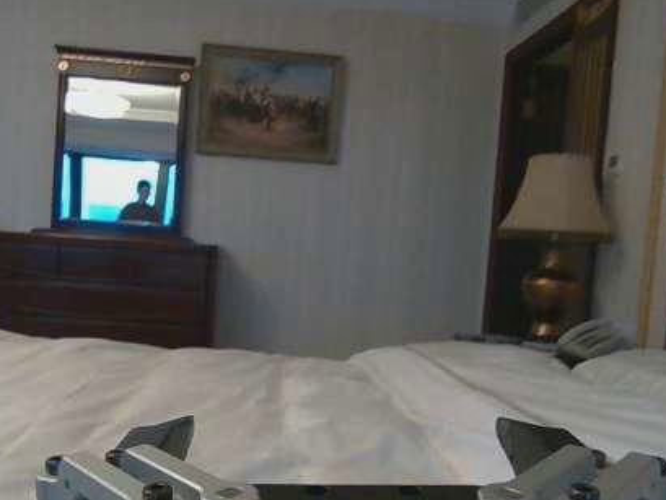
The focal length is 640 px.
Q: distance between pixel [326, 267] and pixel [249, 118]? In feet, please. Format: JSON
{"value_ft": 3.1}
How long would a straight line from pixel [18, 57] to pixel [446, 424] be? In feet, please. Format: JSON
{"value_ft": 11.0}
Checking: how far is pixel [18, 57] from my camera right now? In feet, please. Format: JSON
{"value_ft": 11.2}
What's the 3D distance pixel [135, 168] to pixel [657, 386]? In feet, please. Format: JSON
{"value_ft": 9.3}
